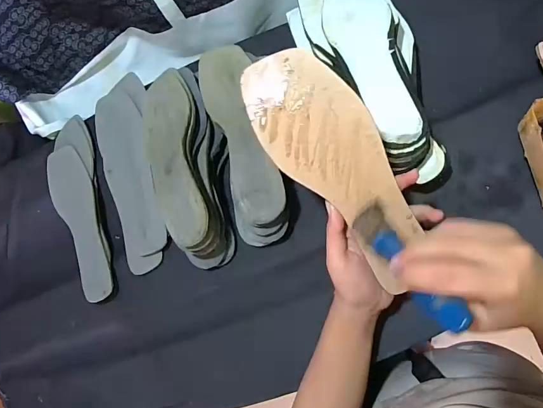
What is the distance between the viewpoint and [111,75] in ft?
2.401

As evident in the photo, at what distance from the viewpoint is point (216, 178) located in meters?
0.488

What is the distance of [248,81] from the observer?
0.322m

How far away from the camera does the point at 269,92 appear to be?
31.9 centimetres

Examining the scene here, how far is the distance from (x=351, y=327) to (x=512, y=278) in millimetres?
186

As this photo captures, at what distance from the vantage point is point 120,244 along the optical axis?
532 millimetres

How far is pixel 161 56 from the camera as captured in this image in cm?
72.9

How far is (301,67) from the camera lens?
0.315 m

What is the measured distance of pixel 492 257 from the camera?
7.42 inches

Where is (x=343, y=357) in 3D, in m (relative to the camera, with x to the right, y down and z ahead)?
(0.060, 0.148, 0.351)

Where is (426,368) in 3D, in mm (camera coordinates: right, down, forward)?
(170, 205, 417)

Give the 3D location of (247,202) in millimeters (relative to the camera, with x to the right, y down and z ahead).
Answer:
(-27, -1, 428)

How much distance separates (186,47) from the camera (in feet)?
2.323

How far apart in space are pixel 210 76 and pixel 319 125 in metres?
0.232

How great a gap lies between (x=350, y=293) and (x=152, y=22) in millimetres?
561
